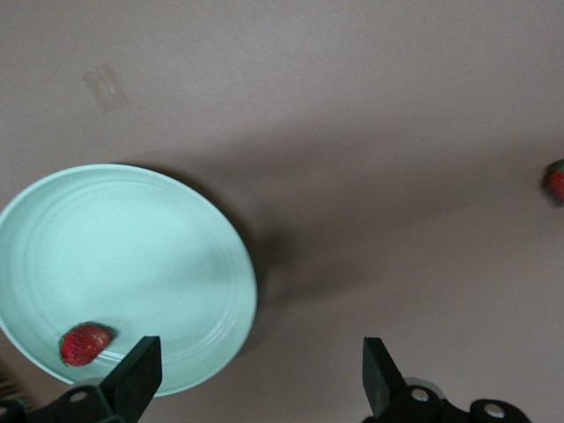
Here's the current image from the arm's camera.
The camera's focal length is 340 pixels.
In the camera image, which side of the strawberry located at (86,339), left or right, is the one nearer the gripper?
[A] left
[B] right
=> B
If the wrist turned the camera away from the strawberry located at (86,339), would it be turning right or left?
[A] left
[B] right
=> B
